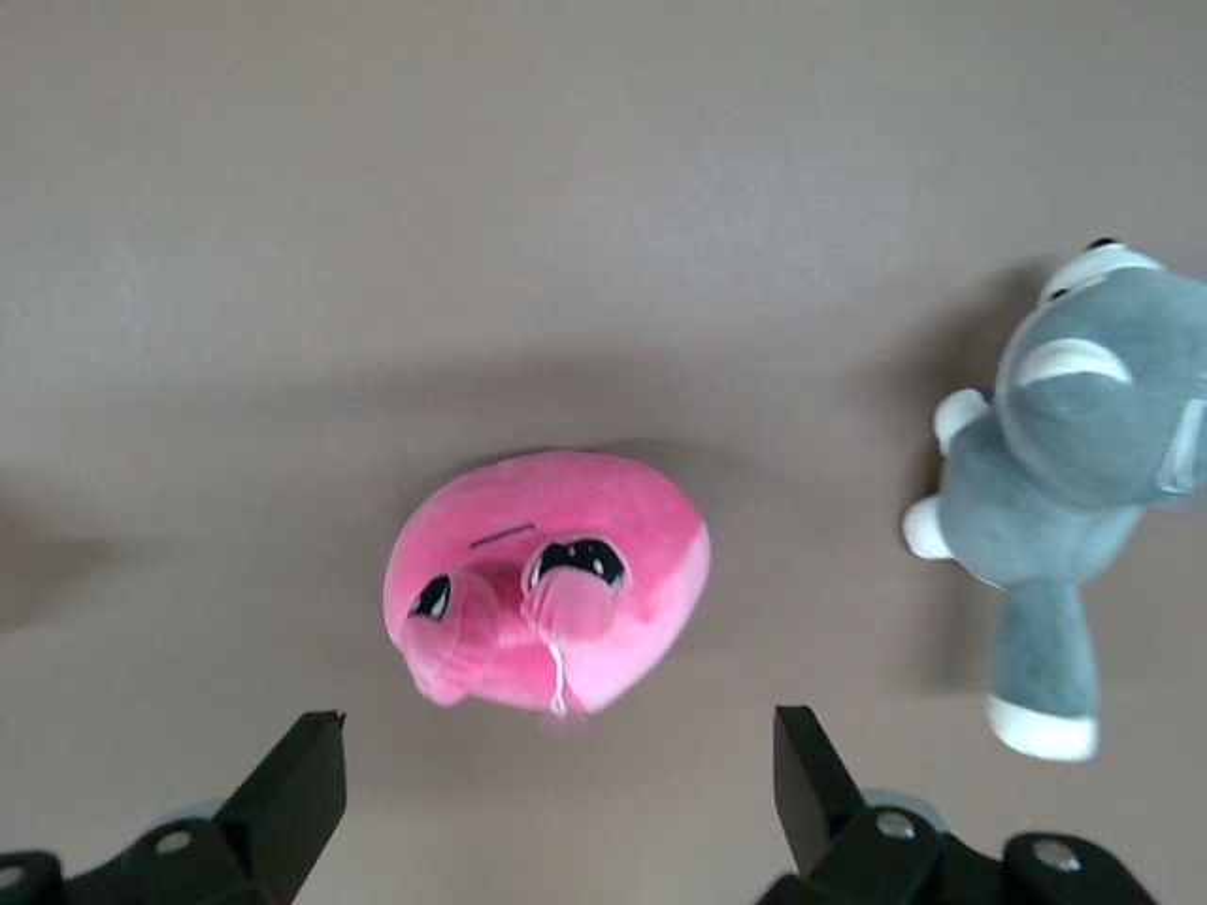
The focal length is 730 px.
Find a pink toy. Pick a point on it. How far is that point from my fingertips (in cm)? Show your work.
Where the fingertips would meet: pixel (559, 721), depth ≈ 16.4 cm
Pink toy: pixel (547, 575), depth ≈ 31.2 cm
Ahead = object depth - fingertip depth = 31.2 - 16.4 = 14.8 cm
Right of the fingertips ≈ -1.5 cm
Down from the fingertips ≈ -0.8 cm
Distance = √(ahead² + right² + down²) = √(14.8² + (-1.5)² + (-0.8)²) = 14.9 cm
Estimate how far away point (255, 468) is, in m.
0.49
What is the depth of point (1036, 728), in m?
0.39
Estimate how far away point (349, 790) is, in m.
0.54
